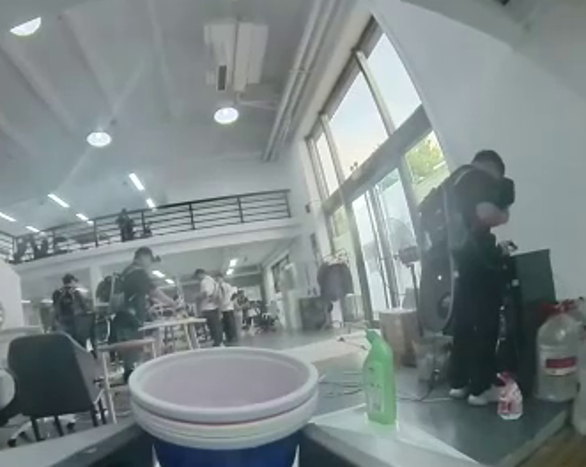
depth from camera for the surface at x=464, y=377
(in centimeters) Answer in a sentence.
It's roughly 150 centimetres from the lens.
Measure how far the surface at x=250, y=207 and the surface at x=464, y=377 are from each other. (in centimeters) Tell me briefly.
Just about 582 centimetres.
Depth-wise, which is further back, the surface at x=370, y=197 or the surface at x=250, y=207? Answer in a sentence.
The surface at x=250, y=207 is farther.
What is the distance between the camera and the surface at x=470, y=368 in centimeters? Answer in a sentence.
I'd say 147 centimetres.
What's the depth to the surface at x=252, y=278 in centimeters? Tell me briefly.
Roughly 714 centimetres from the viewpoint.
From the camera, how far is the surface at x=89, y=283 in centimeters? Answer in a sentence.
It's about 502 centimetres away.
